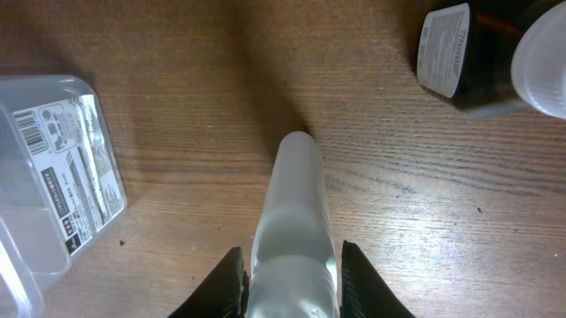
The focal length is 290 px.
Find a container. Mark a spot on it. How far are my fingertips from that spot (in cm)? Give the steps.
Where the fingertips would meet: at (279, 263), depth: about 9.5 cm
Container: at (62, 188), depth: about 16.7 cm
Forward = object depth - fingertip depth = 16.7 - 9.5 = 7.2 cm
Right of the fingertips: about -12.8 cm
Down from the fingertips: about -1.7 cm
Total distance = sqrt(forward^2 + right^2 + down^2) = sqrt(7.2^2 + (-12.8)^2 + (-1.7)^2) = 14.8 cm
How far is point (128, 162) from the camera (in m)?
0.22
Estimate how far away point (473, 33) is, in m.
0.10
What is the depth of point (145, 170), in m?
0.22
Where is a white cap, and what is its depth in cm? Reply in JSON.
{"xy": [539, 57], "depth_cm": 7.1}
